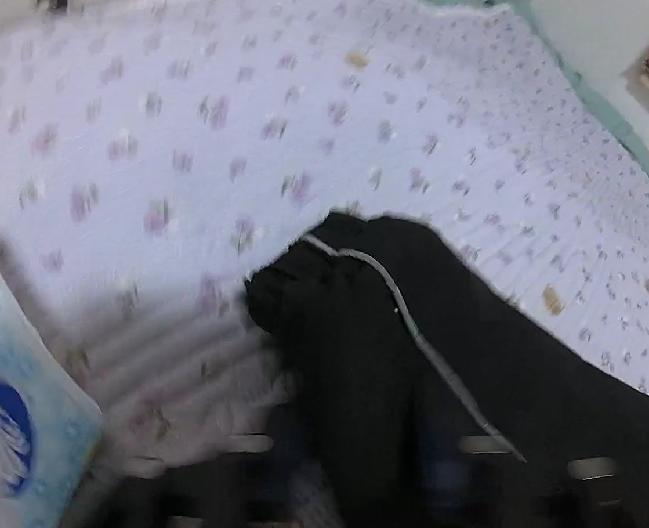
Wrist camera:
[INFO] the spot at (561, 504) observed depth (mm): 49
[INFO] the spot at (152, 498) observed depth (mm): 58
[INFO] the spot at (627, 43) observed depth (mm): 430
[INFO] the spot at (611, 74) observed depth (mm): 494
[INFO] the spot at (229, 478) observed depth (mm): 66
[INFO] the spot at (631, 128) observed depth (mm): 507
